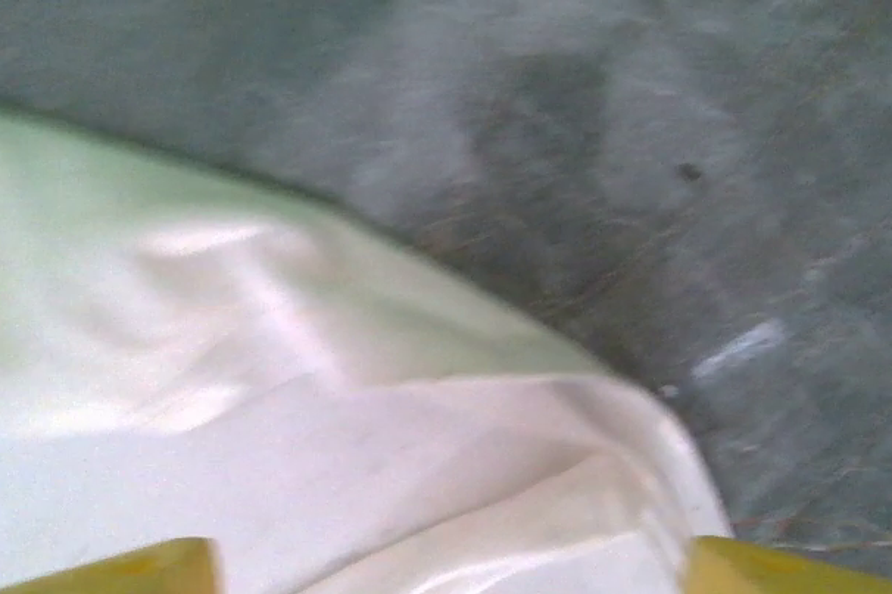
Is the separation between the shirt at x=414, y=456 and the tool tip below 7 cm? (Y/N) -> N
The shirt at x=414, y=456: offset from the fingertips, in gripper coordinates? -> 1.1 cm to the left; 3.4 cm down; 7.5 cm forward
